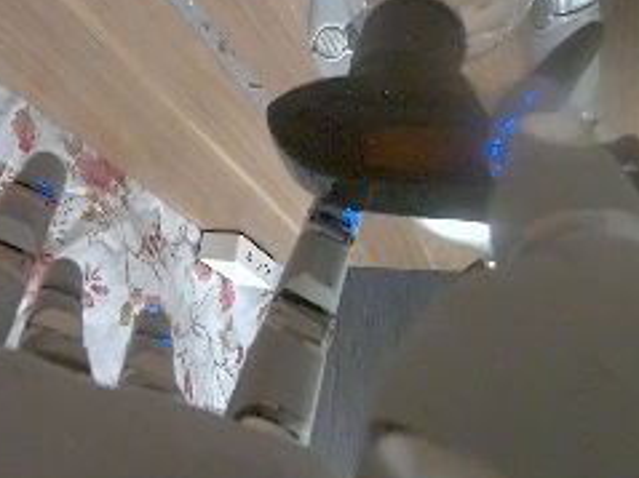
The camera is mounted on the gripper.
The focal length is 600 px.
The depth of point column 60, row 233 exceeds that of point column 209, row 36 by 0.14 m.
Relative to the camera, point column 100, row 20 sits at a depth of 0.47 m.
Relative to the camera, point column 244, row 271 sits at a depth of 0.93 m.
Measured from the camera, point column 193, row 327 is 0.85 m away.
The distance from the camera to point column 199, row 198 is 0.79 m.
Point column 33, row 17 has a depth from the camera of 0.47 m.
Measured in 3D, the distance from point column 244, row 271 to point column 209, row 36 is 0.50 m.
